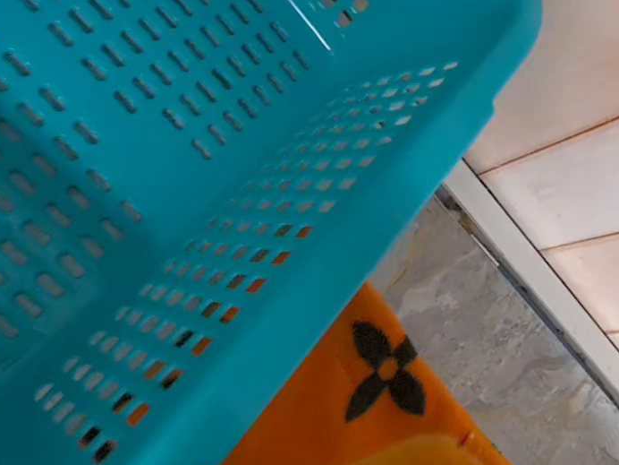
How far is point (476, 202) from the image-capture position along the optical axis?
1.053ft

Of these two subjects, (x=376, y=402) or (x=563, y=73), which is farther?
(x=376, y=402)

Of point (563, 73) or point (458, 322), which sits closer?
point (563, 73)

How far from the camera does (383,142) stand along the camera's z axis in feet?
0.678

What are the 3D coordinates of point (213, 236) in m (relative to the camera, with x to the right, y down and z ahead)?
(-0.032, 0.001, 0.243)

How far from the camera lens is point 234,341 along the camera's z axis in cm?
16.9

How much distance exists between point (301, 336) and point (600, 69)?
0.168 m

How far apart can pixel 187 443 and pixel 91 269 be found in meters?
0.111

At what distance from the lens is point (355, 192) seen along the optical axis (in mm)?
189

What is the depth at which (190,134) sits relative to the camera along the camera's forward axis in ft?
0.885

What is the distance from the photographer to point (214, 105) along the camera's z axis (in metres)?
0.274

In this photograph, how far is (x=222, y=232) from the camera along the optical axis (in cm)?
24.0

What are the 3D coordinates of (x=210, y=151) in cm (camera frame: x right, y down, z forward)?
(-3.7, -3.2, 27.1)

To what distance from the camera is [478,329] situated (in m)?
0.308

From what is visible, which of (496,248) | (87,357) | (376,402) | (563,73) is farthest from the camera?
(496,248)

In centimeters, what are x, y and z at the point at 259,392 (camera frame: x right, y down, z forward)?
(-1.1, 3.9, 16.9)

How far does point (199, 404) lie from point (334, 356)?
0.400ft

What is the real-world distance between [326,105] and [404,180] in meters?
0.109

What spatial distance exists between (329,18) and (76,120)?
0.111 m

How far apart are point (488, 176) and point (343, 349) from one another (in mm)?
124

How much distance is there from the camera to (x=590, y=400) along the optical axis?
329mm

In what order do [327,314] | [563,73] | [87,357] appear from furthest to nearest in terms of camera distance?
[563,73] → [87,357] → [327,314]

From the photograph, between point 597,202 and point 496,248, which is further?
point 496,248
